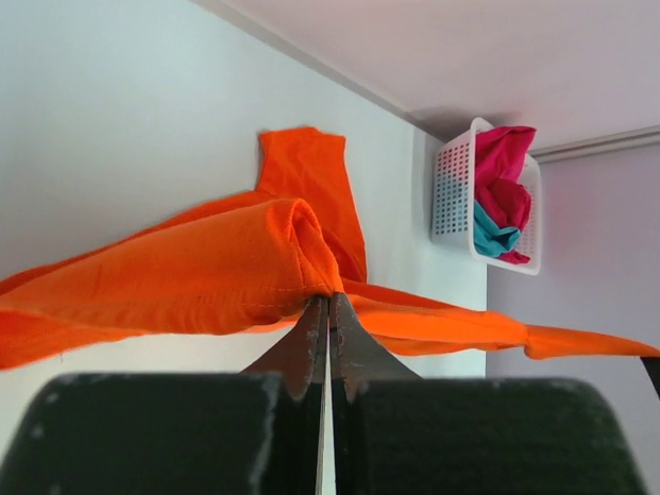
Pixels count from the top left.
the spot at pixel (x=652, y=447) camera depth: 747 millimeters.
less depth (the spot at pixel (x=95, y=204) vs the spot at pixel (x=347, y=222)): The spot at pixel (x=95, y=204).
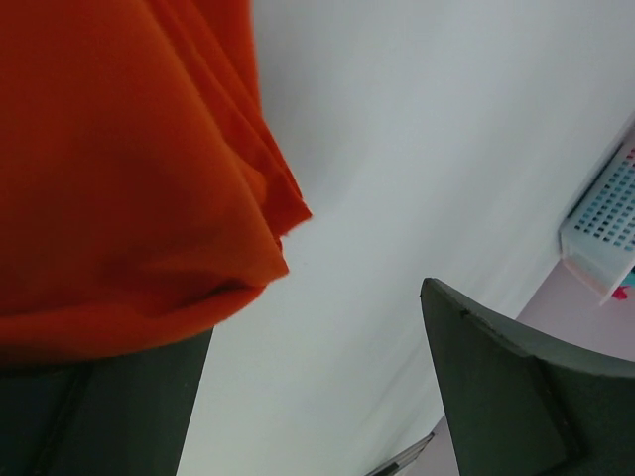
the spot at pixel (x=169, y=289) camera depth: 105 millimeters.
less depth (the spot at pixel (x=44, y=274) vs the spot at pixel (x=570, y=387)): The spot at pixel (x=570, y=387).
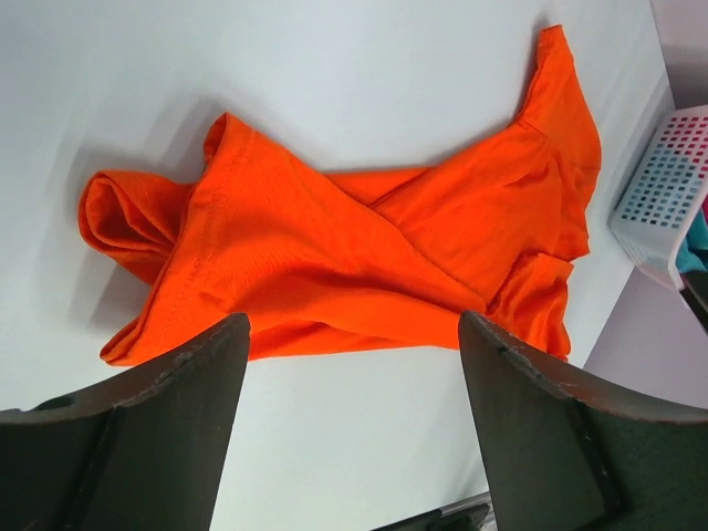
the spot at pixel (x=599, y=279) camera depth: 724 millimeters.
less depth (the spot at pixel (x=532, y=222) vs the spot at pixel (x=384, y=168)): The spot at pixel (x=384, y=168).
